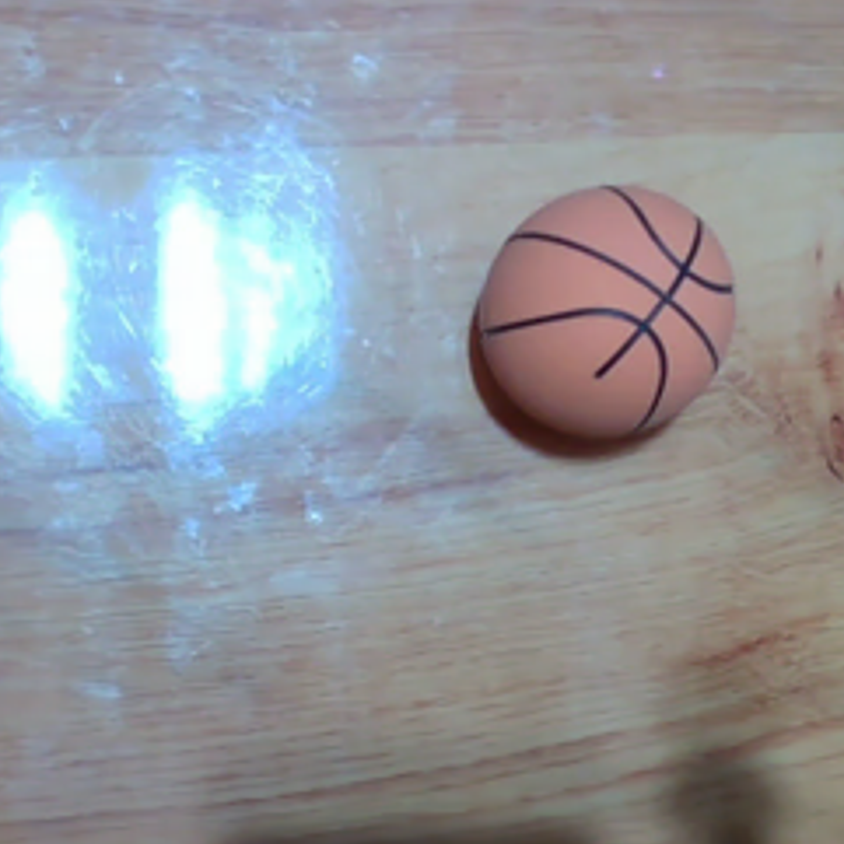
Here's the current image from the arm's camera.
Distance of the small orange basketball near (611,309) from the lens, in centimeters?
That's 36.5 centimeters.
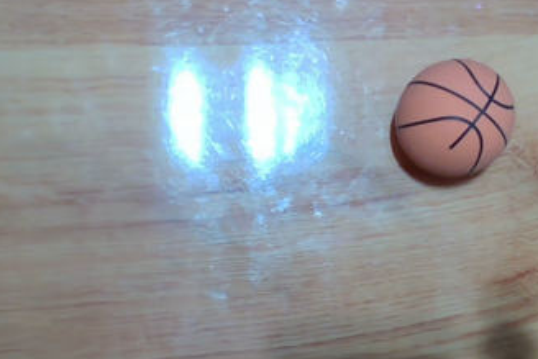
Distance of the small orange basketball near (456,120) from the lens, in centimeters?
That's 36.6 centimeters.
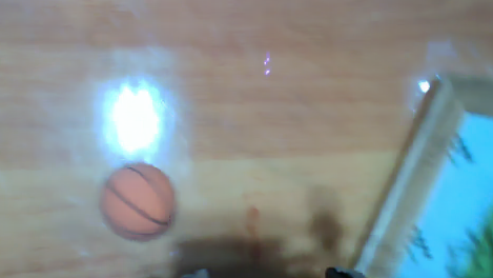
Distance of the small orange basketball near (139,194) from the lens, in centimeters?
That's 40.7 centimeters.
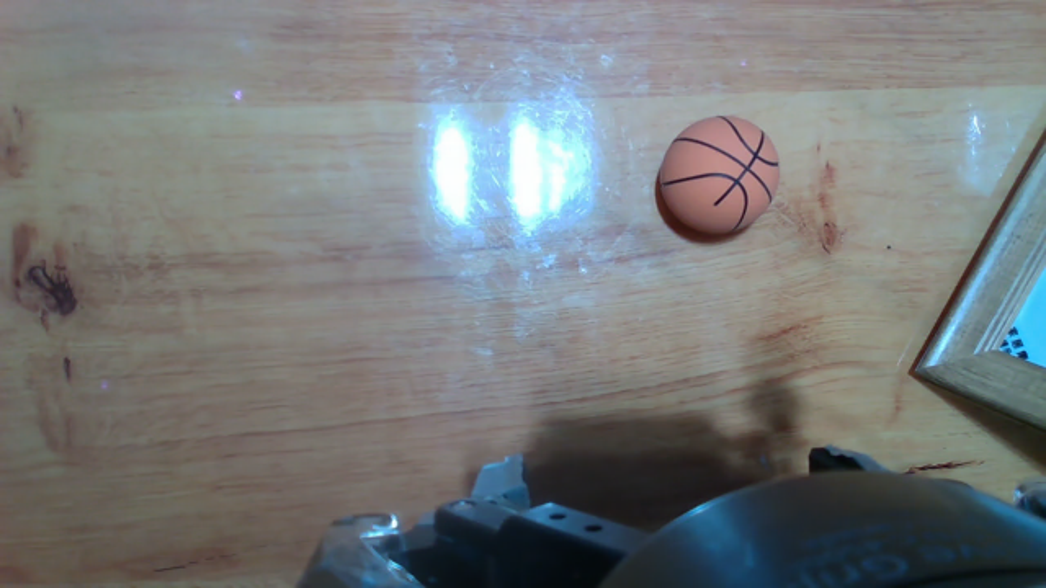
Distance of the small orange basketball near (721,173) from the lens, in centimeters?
That's 36.5 centimeters.
